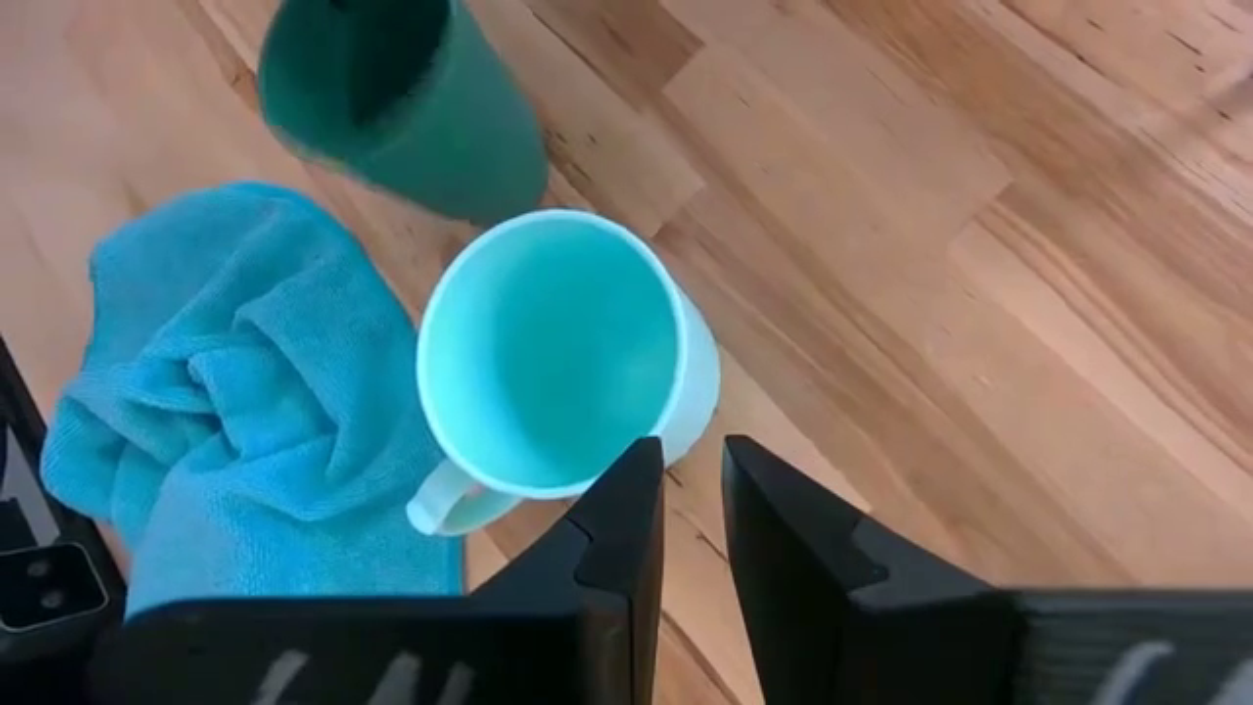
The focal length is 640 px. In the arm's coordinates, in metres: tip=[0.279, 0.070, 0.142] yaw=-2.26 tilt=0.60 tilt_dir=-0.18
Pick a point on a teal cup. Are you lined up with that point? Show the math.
Teal cup: pixel (359, 110)
Where the gripper would land if lowered straight down: (787, 459)
Offset right in the picture ≈ -0.160 m
Offset up in the picture ≈ 0.141 m
Picture right, in the arm's axes = (cos(yaw), sin(yaw)) = (cos(-2.26), sin(-2.26)) = (-0.636, -0.772)
Picture up, in the arm's axes = (-sin(yaw), cos(yaw)) = (0.772, -0.636)
Move = offset right * picture right + offset up * picture up = -0.160 * (-0.636, -0.772) + 0.141 * (0.772, -0.636) = (0.211, 0.034) m
Target = tip + move = (0.279, 0.070) + (0.211, 0.034) = (0.490, 0.104) m
Distance to move = sqrt(0.211^2 + 0.034^2) = 0.214 m
Lined up (within 0.02 m)? 0.214 >= 0.02, so no
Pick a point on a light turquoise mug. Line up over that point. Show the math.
Light turquoise mug: pixel (568, 351)
Where the gripper would land if lowered straight down: (787, 459)
Offset right in the picture ≈ -0.088 m
Offset up in the picture ≈ 0.045 m
Picture right, in the arm's axes = (cos(yaw), sin(yaw)) = (cos(-2.26), sin(-2.26)) = (-0.636, -0.772)
Picture up, in the arm's axes = (-sin(yaw), cos(yaw)) = (0.772, -0.636)
Move = offset right * picture right + offset up * picture up = -0.088 * (-0.636, -0.772) + 0.045 * (0.772, -0.636) = (0.091, 0.039) m
Target = tip + move = (0.279, 0.070) + (0.091, 0.039) = (0.370, 0.109) m
Distance to move = sqrt(0.091^2 + 0.039^2) = 0.099 m
Lined up already (within 0.02 m)? 0.099 >= 0.02, so no
